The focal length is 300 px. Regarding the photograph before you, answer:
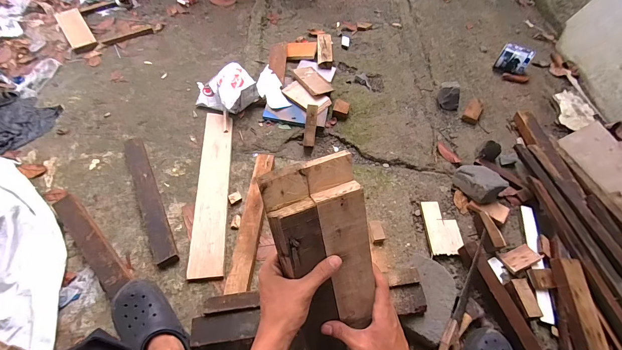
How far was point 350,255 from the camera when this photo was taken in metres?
0.39

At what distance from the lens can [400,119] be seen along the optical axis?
121.4cm

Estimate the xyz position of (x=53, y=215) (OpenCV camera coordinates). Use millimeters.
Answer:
(-787, 124, 906)

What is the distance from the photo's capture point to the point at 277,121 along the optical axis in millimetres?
1173

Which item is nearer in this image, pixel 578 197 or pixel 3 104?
pixel 578 197

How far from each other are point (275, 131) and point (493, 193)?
0.78 meters

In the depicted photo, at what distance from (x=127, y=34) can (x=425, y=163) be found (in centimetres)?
150.5

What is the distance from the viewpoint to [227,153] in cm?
106.0

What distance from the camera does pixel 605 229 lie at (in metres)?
0.85

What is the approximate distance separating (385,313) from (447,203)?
2.269ft

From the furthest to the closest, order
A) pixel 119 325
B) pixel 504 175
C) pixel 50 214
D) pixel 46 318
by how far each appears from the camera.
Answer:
pixel 504 175, pixel 50 214, pixel 46 318, pixel 119 325

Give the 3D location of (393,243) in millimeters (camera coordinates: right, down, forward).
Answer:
(255, 213, 914)

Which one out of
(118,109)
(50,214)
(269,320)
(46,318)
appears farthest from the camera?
(118,109)

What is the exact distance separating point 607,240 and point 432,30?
1.19 metres

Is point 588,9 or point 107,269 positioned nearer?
point 107,269

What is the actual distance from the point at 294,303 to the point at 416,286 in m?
0.49

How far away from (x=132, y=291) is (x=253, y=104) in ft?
2.55

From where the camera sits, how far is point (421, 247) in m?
0.91

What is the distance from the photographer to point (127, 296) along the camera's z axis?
0.69 m

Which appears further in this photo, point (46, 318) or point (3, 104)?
point (3, 104)

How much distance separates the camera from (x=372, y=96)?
1261 mm

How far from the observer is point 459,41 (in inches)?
58.38

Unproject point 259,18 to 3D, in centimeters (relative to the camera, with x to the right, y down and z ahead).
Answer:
(-27.5, -83.0, 156.7)
